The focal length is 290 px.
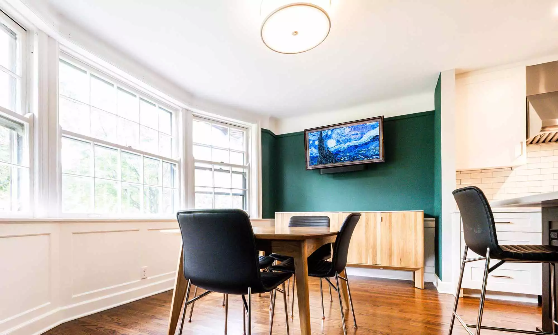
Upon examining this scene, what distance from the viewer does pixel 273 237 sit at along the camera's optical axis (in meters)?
1.58

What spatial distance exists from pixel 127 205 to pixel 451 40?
11.7 ft

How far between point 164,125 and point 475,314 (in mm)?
3783

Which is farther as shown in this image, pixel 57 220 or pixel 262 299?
pixel 262 299

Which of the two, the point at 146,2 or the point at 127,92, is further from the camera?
the point at 127,92

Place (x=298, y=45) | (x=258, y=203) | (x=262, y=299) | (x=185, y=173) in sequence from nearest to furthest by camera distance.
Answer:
(x=298, y=45), (x=262, y=299), (x=185, y=173), (x=258, y=203)

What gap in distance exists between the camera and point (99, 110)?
2.84 metres

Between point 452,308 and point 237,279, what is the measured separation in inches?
88.7

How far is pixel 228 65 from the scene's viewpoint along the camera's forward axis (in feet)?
10.3

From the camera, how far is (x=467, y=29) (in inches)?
99.3

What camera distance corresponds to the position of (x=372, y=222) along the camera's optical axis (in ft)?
12.1

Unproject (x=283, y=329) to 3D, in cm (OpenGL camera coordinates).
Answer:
(3, -117, -211)

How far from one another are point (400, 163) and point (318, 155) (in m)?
1.18

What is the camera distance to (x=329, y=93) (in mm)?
4004

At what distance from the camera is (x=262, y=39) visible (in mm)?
2143

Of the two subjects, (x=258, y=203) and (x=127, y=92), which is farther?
(x=258, y=203)

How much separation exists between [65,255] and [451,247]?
11.9 feet

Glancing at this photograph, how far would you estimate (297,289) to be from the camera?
63.8 inches

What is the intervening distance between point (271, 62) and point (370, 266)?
2712mm

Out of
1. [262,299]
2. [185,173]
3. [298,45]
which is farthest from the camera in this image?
[185,173]

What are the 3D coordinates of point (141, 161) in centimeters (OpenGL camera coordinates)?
(-153, 6, -323)

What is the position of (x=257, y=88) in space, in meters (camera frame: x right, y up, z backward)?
(-0.29, 1.03, -3.79)

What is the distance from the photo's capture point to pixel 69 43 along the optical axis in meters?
2.46
